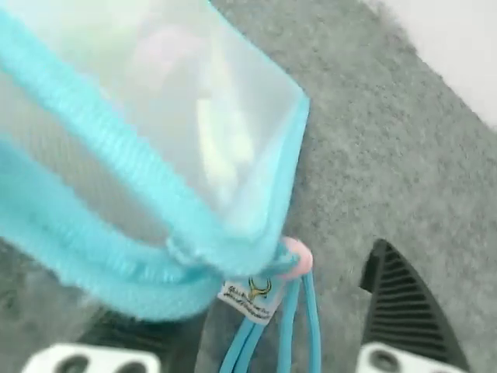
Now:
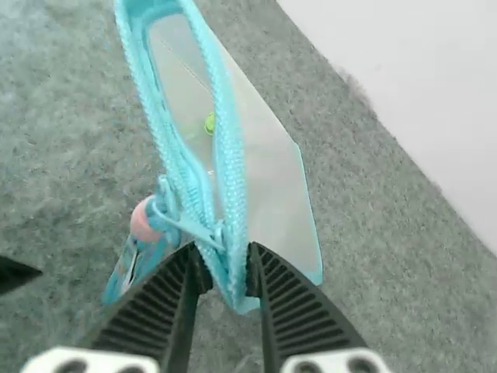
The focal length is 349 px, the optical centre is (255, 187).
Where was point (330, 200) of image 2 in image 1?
[373, 154]
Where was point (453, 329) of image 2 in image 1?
out of view
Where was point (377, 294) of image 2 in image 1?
[443, 268]
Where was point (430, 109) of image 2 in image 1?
[485, 35]
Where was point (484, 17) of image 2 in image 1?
out of view
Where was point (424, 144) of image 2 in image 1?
[477, 82]
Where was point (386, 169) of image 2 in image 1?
[435, 113]
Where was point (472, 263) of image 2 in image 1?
out of view
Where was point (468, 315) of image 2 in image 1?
out of view
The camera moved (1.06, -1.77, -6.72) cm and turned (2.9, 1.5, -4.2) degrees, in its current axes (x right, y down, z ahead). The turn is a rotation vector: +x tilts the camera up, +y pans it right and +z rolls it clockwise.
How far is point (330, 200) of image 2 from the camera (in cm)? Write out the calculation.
In image 1: (373, 154)
Lens distortion: small
With the camera's turn undone = (373, 154) rotated by (-2.9, -1.5, 4.2) degrees = (364, 180)
Shift in x = 364 - 330 = 34 px
Pixels from centre = 364 - 255 = 109 px
Depth = (focal length * move right - pixels from centre * move ahead) / shift = (349 * 1.06 - 109 * (-6.72)) / 34 = (369.94 - (-732.48)) / 34 = 1102.42 / 34 = 32.4 cm
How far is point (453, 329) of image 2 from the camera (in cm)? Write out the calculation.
In image 1: out of view, so can't triangulate
Depth ≈ 32.4 cm
